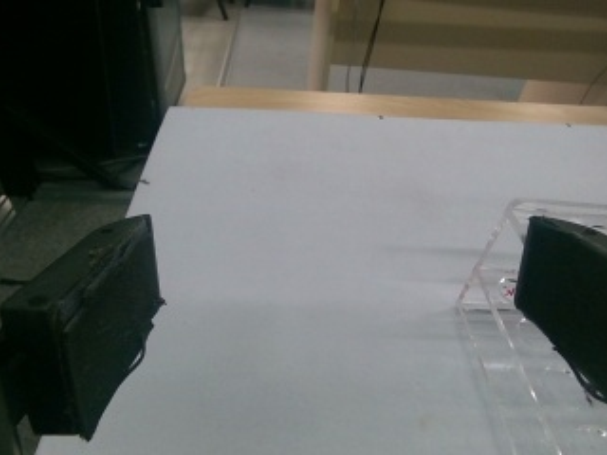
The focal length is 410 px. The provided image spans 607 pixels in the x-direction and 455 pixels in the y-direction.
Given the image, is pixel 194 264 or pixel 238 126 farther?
pixel 238 126

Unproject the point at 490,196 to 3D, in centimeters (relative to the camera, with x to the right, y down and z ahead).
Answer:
(14.2, -2.4, 31.6)

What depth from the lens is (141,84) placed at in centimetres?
126.8

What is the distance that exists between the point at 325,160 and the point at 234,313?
6.50 inches

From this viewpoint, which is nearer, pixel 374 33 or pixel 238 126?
pixel 238 126

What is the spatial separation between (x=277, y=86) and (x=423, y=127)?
1.946m

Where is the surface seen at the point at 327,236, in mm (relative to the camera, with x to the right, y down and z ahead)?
(15, 5, 263)

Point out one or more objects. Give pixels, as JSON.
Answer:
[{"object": "clear rack", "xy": [499, 349]}]

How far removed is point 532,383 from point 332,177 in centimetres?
18.4

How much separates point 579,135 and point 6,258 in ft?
4.346

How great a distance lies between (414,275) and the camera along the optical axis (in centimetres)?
24.4

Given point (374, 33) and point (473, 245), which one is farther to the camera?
point (374, 33)

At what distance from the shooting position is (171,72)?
1.595m

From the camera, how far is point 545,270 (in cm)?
9.4

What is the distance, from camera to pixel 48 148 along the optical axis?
1.282 m

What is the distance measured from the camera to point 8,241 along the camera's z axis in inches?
46.02

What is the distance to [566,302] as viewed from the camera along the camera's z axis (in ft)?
0.292

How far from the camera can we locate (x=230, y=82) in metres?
2.185
